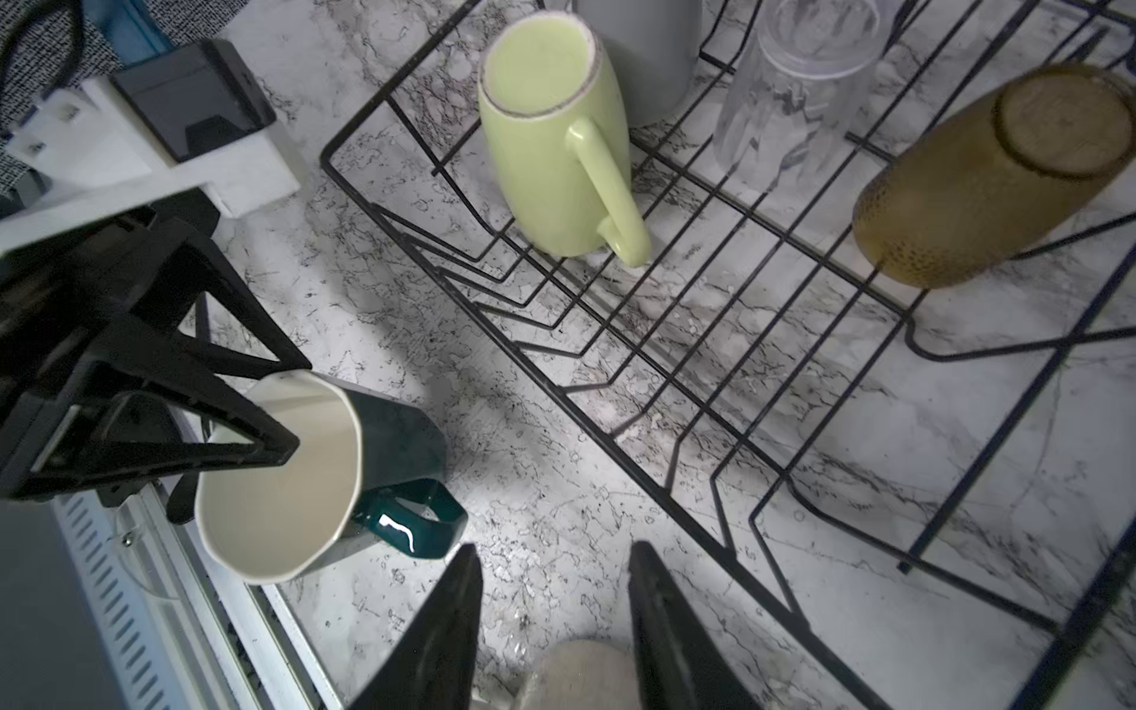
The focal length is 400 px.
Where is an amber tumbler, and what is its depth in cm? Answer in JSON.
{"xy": [1019, 158], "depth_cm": 16.0}
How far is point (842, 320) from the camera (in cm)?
25.0
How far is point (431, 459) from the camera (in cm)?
24.6
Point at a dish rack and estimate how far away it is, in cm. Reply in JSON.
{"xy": [625, 316], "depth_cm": 27.7}
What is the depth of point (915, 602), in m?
0.211
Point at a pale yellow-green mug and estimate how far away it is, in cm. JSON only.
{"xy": [554, 122], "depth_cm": 17.9}
